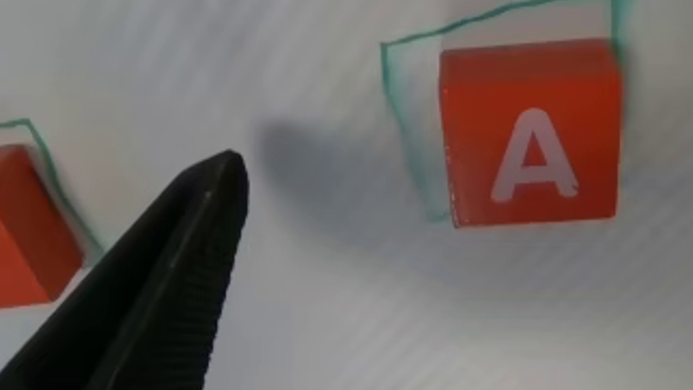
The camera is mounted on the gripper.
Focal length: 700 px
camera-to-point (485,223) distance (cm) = 12.4
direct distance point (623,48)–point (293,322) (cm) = 9.4
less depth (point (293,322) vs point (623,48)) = point (623,48)
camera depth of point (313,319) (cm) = 16.2
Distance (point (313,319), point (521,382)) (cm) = 5.3
